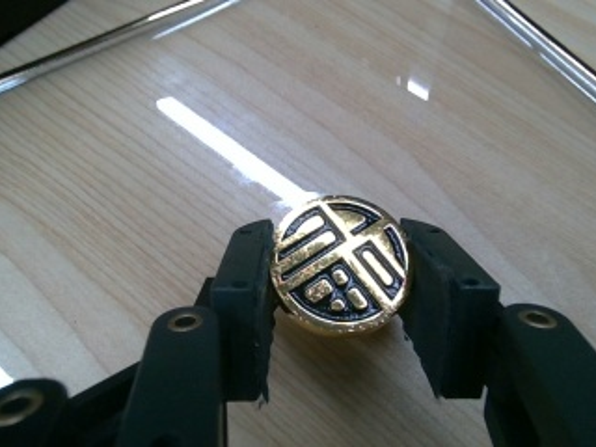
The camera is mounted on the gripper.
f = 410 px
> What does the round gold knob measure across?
Close to 2.8 cm.
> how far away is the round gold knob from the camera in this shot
I'd estimate 8.2 cm.
